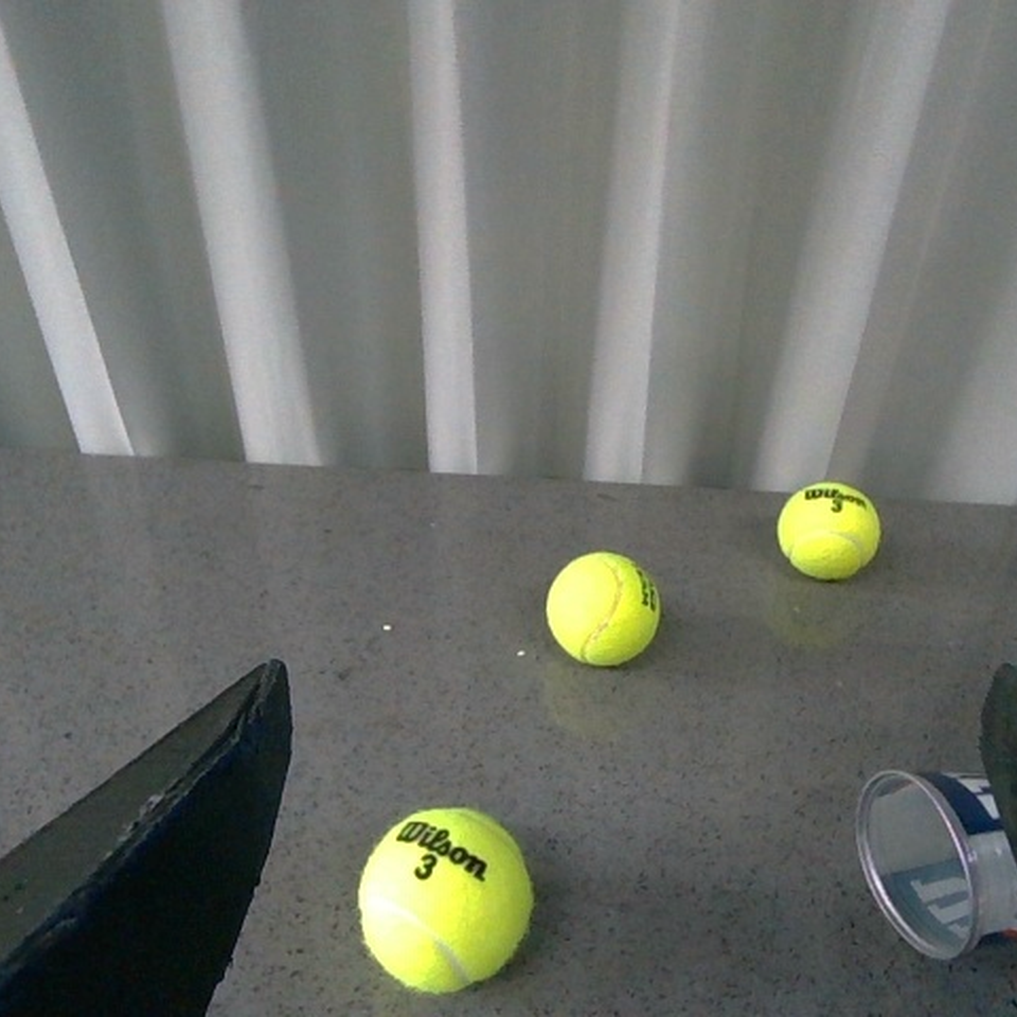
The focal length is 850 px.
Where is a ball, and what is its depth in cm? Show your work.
Location: (448, 890)
Endpoints: (380, 963), (508, 836)
Apparent size = sqrt((508 - 380)^2 + (963 - 836)^2) = 180 px
Physical size: about 6.5 cm
Depth = focal length * physical size / apparent size = 850 * 6.5 / 180 = 30.7 cm
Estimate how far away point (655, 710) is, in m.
0.480
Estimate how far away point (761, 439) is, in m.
0.701
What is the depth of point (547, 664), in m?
0.508
